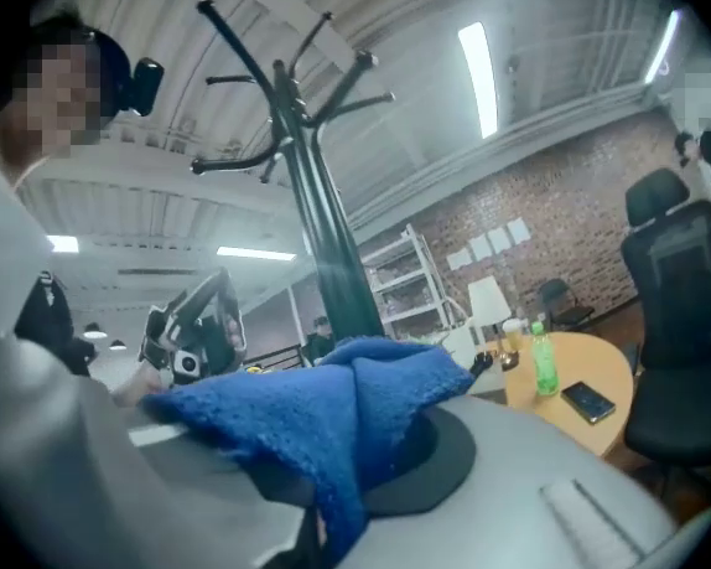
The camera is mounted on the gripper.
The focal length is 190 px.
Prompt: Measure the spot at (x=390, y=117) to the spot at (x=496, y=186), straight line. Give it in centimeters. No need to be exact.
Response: 171

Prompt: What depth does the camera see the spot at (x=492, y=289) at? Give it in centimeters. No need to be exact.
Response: 66

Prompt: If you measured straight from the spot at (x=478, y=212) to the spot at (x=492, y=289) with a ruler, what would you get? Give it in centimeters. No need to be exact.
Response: 211

